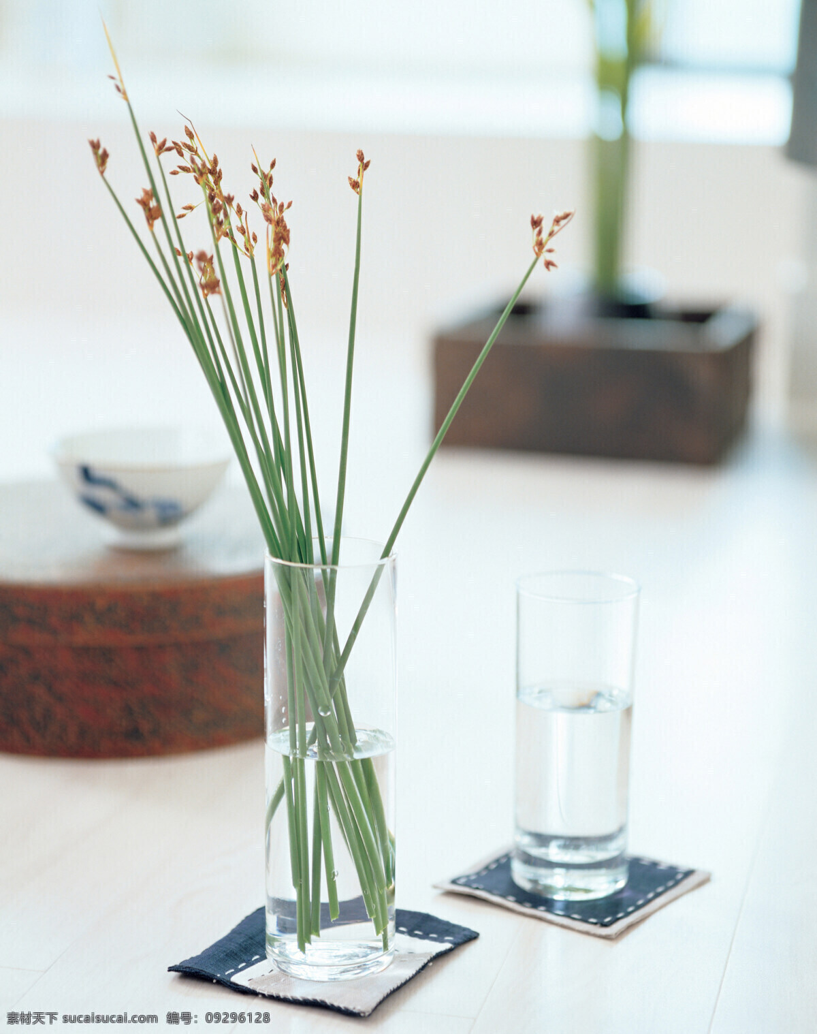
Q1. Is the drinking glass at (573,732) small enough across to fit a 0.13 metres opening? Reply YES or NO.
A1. YES

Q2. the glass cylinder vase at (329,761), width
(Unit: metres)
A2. About 0.056 metres across.

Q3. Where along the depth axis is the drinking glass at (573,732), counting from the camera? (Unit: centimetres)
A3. Roughly 110.2 centimetres.

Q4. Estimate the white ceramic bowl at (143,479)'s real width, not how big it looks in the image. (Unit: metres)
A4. Looks like 0.099 metres.

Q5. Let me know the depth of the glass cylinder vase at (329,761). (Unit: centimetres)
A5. Close to 99.4 centimetres.

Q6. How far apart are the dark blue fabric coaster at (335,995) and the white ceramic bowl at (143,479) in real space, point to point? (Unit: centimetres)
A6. About 42.0 centimetres, straight-line.

